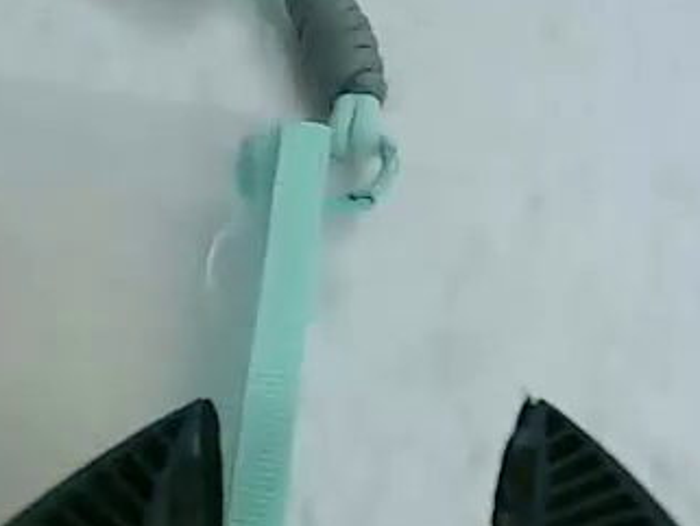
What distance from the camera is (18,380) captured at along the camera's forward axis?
200mm

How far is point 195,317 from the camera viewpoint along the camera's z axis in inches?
8.49

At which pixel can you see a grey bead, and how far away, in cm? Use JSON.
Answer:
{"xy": [332, 31], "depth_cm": 25.6}

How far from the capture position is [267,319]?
20.2cm

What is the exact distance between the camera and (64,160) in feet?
0.758

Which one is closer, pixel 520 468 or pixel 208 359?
pixel 520 468

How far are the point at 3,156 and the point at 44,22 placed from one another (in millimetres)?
45

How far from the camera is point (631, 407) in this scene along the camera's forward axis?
0.228 metres

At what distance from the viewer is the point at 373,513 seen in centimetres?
20.3

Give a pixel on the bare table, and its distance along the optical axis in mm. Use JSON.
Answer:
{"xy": [681, 121], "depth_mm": 285}

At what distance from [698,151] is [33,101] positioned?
0.585 feet

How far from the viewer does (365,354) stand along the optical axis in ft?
0.734

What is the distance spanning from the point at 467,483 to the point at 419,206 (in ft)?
0.241

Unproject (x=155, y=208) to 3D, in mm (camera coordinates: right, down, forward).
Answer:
(-46, -13, 229)

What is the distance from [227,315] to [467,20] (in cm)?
12.8

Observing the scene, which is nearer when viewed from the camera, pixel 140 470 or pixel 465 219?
pixel 140 470

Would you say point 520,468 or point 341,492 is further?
point 341,492

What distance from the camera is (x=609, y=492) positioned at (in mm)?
112

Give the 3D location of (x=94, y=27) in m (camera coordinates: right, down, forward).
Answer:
(-0.067, -0.062, 0.256)
